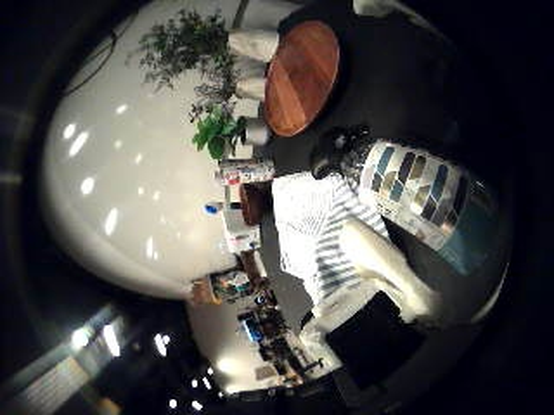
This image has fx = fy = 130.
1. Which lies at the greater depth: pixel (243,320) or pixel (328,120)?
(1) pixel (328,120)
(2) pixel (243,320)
(2)
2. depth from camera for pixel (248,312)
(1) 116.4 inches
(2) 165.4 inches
(2)
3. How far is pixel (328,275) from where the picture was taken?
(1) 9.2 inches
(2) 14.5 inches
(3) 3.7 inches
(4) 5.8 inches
(4)
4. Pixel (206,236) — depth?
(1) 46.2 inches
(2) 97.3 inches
(1)
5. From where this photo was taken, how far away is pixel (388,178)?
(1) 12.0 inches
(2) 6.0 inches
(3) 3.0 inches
(3)
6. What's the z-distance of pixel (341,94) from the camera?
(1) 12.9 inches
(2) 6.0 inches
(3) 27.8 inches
(2)
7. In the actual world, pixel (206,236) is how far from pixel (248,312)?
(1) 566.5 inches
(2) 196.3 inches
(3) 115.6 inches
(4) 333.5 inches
(2)
